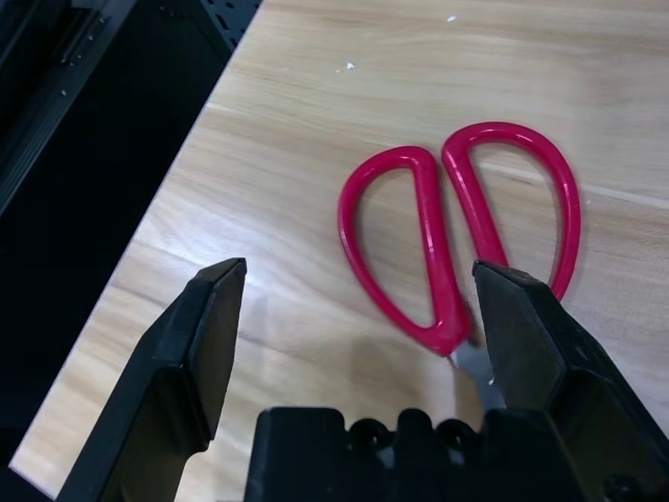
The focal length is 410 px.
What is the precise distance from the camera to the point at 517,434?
62 mm

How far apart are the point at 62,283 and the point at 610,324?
506mm

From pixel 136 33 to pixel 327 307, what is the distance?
0.46 m

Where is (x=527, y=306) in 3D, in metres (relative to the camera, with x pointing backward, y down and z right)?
(-0.096, 0.013, 0.046)

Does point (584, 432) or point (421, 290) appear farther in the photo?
point (421, 290)

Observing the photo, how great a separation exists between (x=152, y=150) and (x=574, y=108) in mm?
489

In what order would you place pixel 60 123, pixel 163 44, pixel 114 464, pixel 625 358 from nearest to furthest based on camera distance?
1. pixel 114 464
2. pixel 625 358
3. pixel 60 123
4. pixel 163 44

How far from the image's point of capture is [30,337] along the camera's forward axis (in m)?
0.43

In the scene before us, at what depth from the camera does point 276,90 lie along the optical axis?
0.20 m

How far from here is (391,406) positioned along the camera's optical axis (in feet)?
0.46

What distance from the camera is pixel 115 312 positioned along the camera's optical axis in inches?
7.33

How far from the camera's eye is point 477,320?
0.15 metres

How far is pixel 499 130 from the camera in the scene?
162 mm

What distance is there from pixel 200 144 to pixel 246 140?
0.085 feet

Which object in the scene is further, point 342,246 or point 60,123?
point 60,123

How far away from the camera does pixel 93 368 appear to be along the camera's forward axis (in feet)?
0.59

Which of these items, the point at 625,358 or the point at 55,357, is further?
the point at 55,357

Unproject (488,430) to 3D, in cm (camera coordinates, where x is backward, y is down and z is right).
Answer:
(-6.3, 2.7, 2.4)

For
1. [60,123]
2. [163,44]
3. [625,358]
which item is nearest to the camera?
[625,358]

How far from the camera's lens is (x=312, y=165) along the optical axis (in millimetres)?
184

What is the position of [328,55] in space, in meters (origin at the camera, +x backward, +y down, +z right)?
(-0.204, -0.098, -0.001)

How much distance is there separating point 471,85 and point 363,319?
4.39 inches

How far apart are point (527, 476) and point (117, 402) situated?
0.07m
